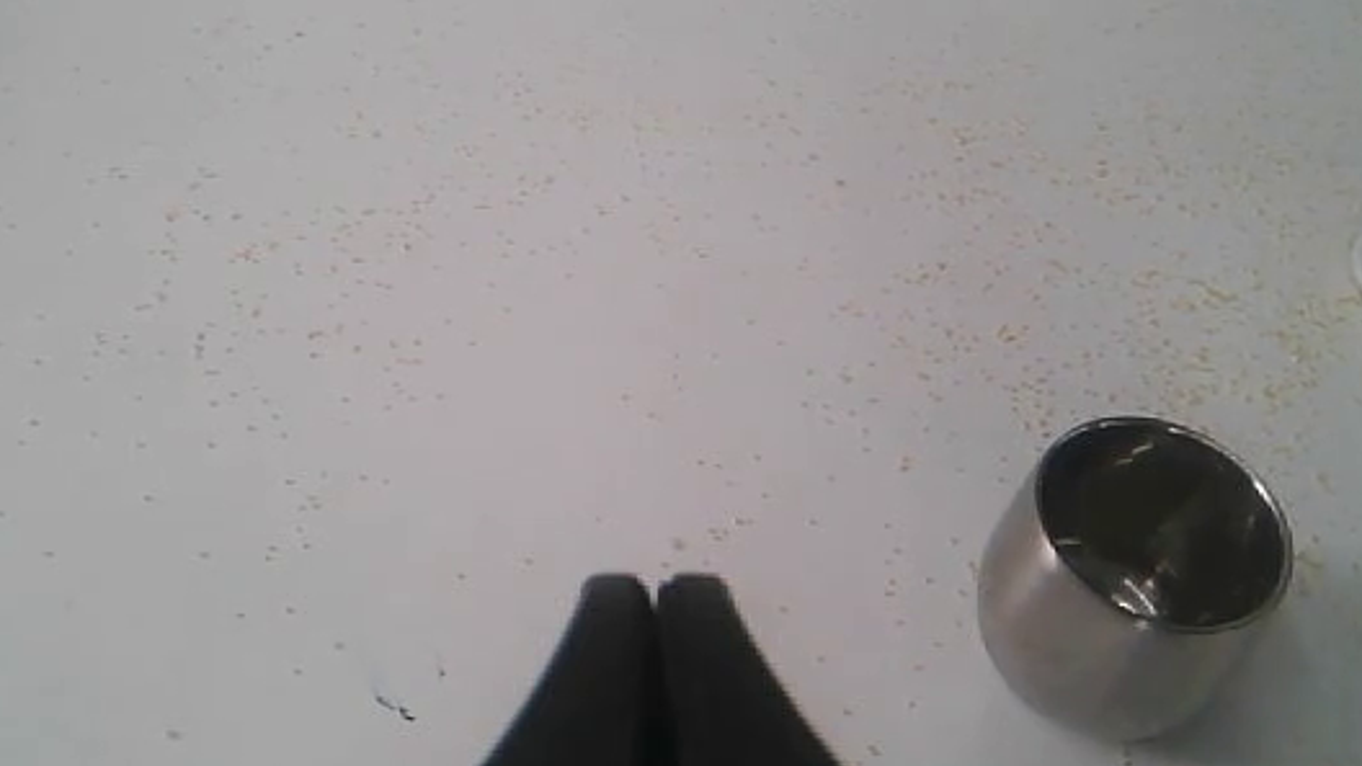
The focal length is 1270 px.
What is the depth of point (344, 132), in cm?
54.5
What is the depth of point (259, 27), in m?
0.591
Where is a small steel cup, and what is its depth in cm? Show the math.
Pixel: (1138, 555)
Edge pixels: (1039, 710), (1217, 444)
Apparent size = √((1217 - 1039)² + (710 - 444)²) = 320 px
Physical size ≈ 9.1 cm
Depth = focal length × physical size / apparent size = 1270 × 9.1 / 320 = 36.1 cm
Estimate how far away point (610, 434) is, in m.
0.442
